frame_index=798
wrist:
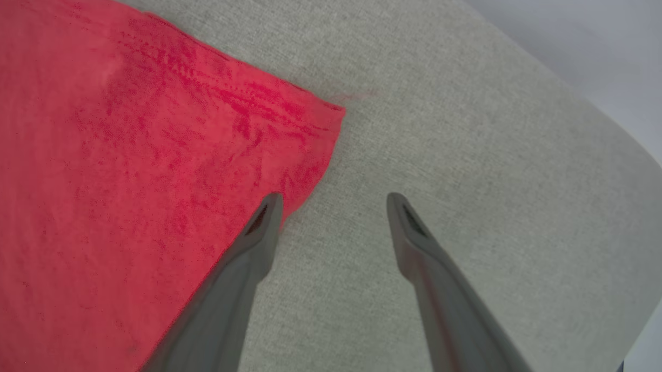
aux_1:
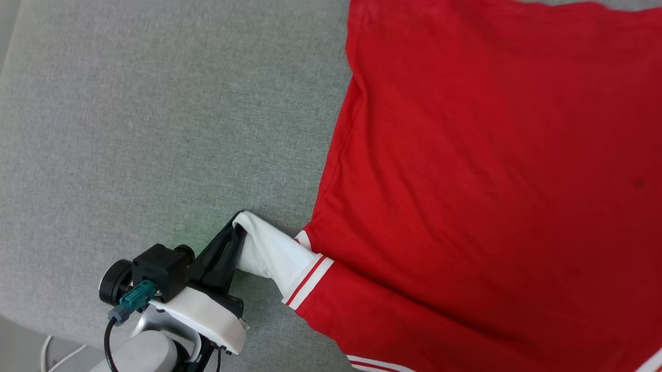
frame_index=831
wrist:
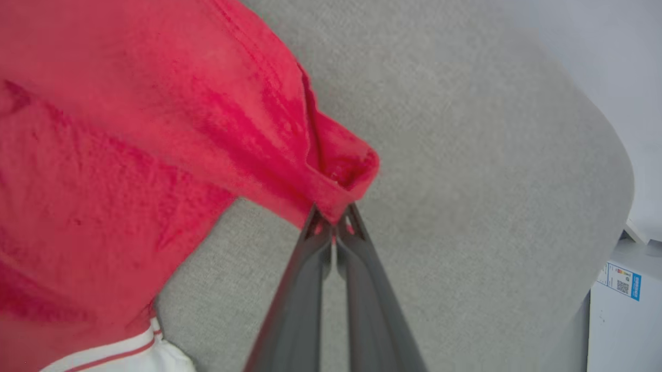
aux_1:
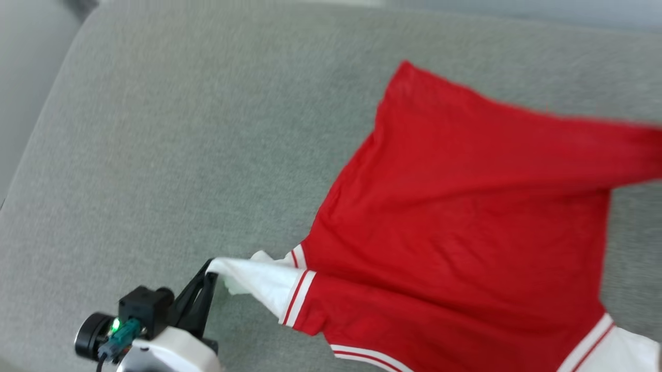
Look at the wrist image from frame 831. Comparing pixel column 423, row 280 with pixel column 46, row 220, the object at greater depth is pixel column 423, row 280.
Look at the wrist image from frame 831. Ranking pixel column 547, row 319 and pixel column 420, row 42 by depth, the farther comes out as pixel column 547, row 319.
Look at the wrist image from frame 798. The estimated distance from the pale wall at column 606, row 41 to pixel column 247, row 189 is 0.419 m.
